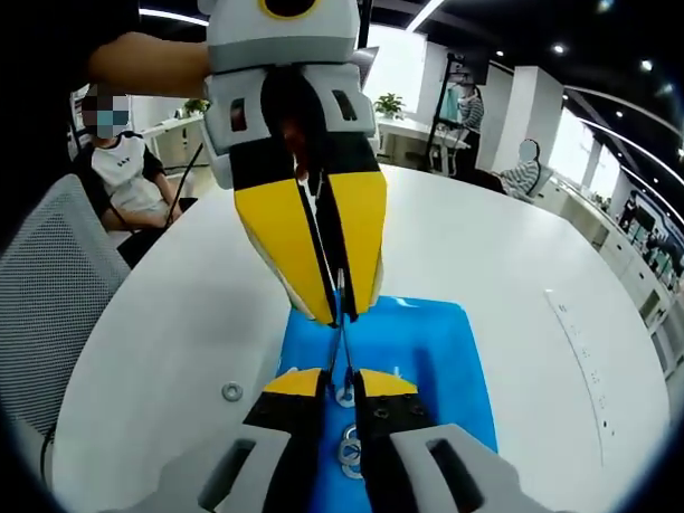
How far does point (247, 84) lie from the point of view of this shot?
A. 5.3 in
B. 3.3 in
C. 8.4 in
B
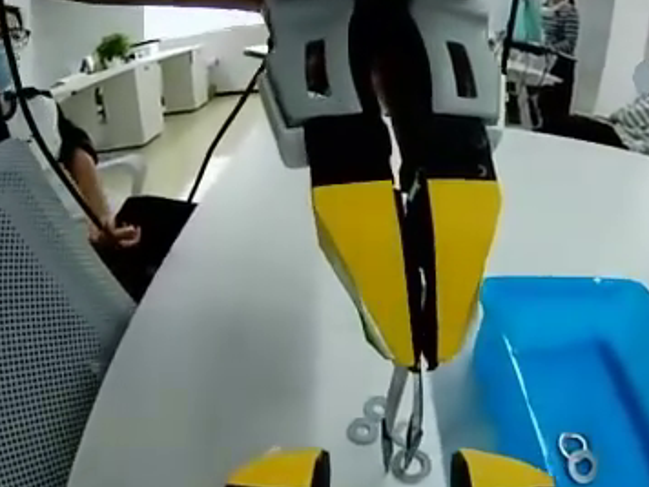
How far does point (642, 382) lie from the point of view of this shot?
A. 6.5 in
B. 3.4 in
A
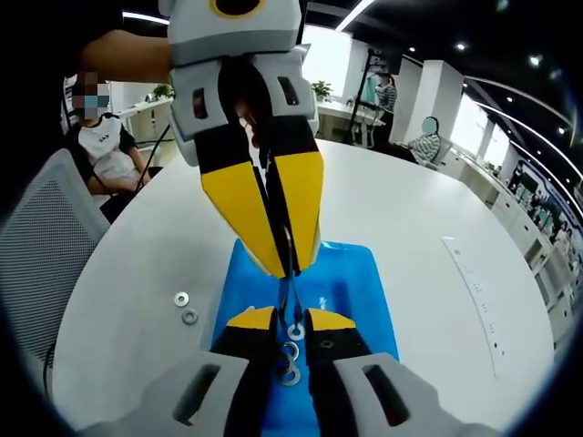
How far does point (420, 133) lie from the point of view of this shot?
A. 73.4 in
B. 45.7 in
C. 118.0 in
C
